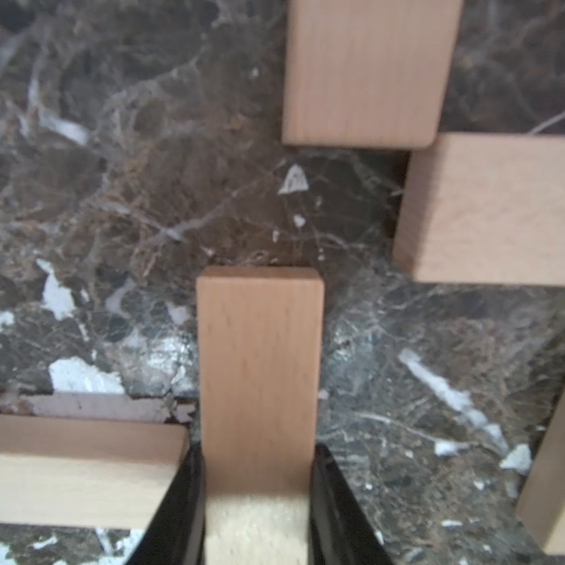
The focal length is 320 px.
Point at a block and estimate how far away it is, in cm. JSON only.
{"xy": [367, 65], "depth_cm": 5.8}
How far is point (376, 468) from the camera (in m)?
0.112
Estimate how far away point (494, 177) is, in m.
0.064
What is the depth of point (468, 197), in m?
0.066
